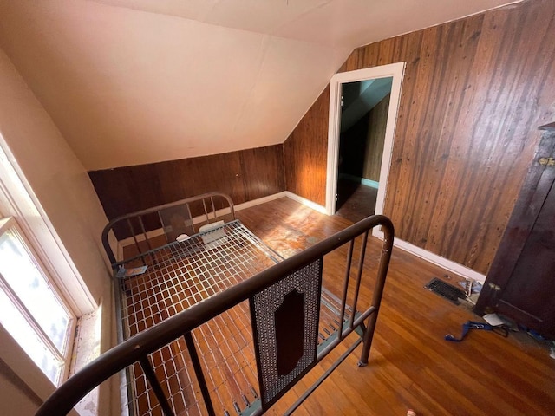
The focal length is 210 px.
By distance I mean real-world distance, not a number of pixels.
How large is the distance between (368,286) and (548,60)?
192 cm

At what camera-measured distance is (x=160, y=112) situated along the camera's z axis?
6.38ft

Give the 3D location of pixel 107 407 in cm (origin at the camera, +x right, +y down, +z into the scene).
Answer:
(-74, 88, 93)

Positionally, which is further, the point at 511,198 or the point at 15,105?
the point at 511,198

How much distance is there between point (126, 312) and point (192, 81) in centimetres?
176

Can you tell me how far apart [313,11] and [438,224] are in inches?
80.4

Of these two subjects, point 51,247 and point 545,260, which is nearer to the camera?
point 51,247

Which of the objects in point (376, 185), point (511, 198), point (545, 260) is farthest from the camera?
point (376, 185)

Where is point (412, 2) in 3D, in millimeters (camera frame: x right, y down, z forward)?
(836, -1277, 1311)

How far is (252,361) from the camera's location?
52.7 inches

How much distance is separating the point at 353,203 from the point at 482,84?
2.15 meters

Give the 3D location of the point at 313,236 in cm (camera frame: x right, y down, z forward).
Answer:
(47, 37, 276)

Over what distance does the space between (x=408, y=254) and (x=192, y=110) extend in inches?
106

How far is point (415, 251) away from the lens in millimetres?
2262

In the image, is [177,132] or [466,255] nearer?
[466,255]

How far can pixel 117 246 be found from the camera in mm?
2607

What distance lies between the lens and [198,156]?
9.80 feet

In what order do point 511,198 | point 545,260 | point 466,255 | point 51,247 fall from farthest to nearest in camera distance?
point 466,255 > point 511,198 > point 545,260 > point 51,247

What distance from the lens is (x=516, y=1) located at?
51.8 inches

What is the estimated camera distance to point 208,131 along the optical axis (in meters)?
2.53

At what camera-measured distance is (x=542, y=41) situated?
4.24ft

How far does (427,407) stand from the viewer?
1.15 metres

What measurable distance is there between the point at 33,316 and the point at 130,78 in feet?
5.04
